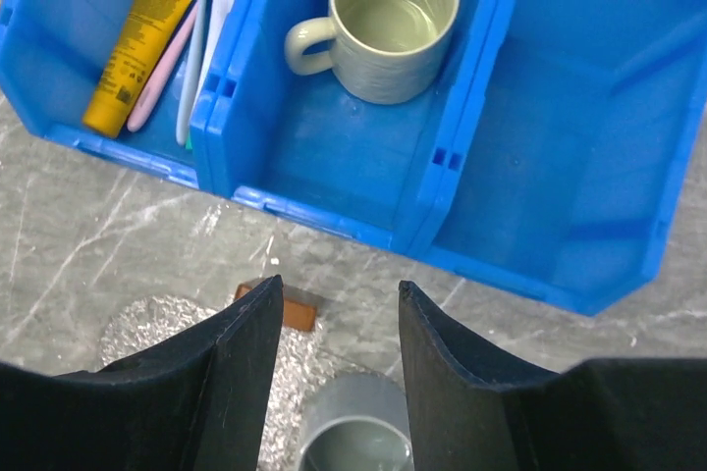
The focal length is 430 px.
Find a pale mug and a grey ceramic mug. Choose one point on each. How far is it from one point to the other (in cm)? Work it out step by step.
Pale mug: at (385, 34), depth ≈ 38.2 cm
Grey ceramic mug: at (368, 407), depth ≈ 30.1 cm
Offset across the image ≈ 30.3 cm
Depth offset = 38.2 - 30.1 = 8.1 cm
Total distance = √(offset across the image² + depth offset²) = √(30.3² + 8.1²) = 31.4 cm
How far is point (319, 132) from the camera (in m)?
0.38
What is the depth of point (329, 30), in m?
0.31
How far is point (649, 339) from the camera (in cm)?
38.1
